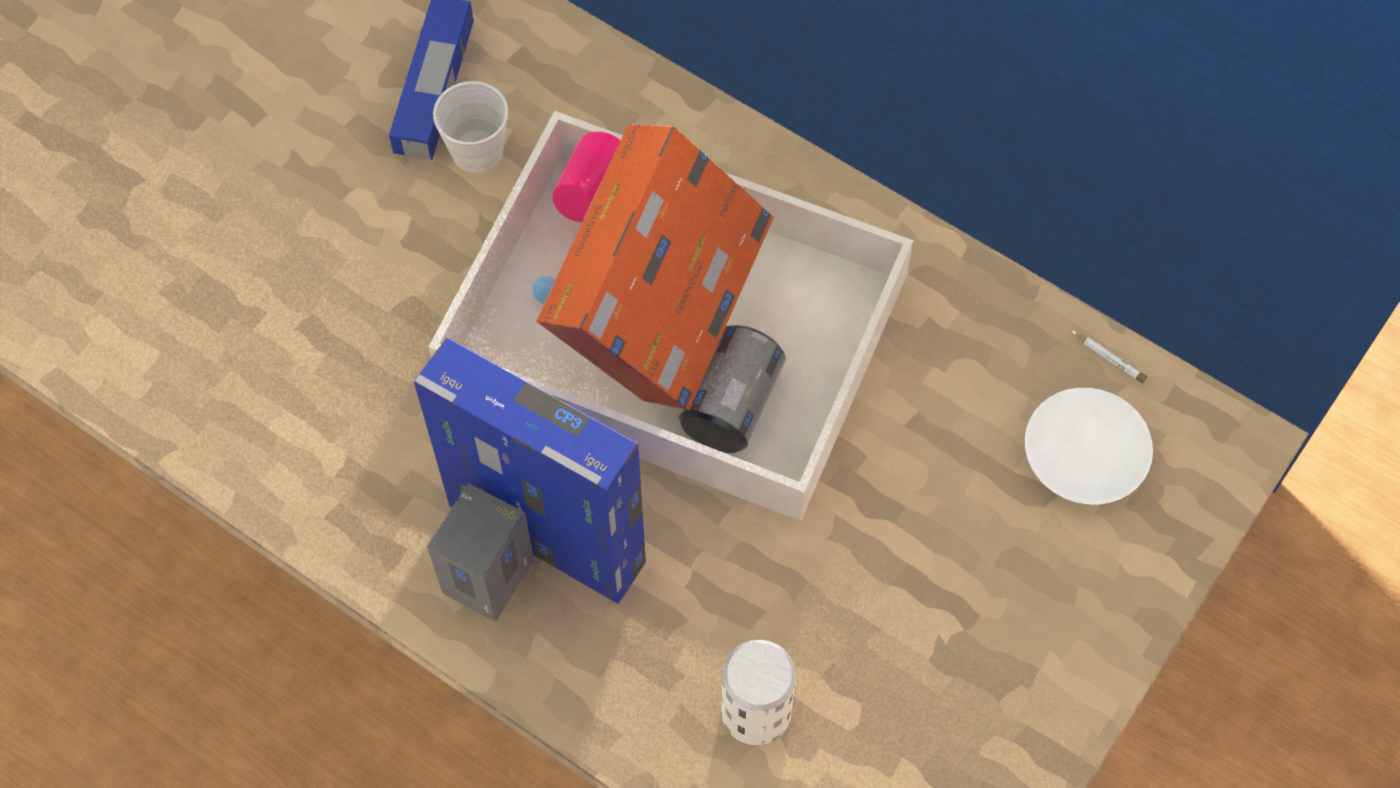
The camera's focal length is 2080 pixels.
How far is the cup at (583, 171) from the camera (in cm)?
221.6
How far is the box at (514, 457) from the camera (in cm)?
198.3
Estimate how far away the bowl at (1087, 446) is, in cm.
206.4
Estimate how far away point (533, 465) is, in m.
1.811
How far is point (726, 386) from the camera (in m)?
2.034
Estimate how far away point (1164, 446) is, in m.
2.091
